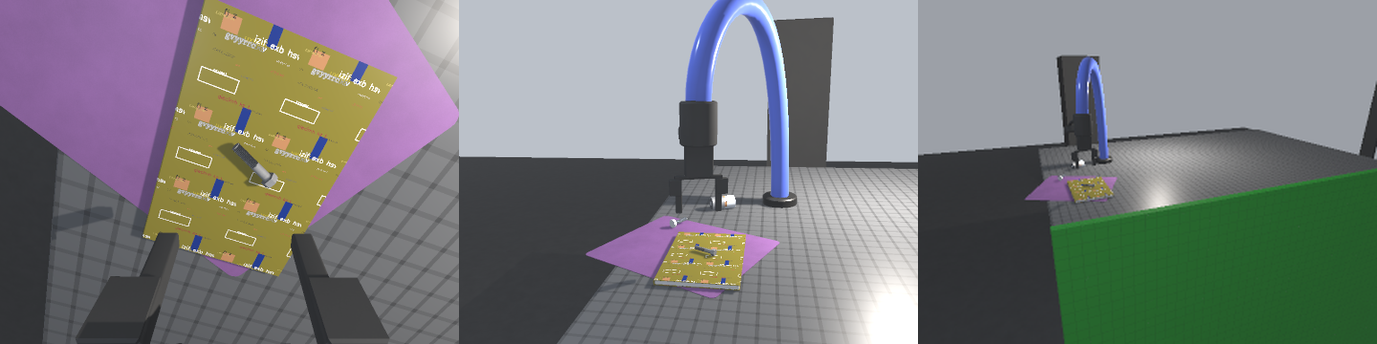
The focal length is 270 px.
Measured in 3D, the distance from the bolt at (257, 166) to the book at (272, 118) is 4.1 centimeters.
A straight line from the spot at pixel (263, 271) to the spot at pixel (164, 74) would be 21.1 centimeters long.
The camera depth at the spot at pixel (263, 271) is 28.0 centimeters.
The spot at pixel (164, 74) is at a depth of 20.9 centimeters.
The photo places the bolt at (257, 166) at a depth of 21.7 centimeters.
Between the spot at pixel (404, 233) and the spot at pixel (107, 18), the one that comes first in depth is the spot at pixel (107, 18).
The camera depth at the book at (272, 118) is 20.9 centimeters.
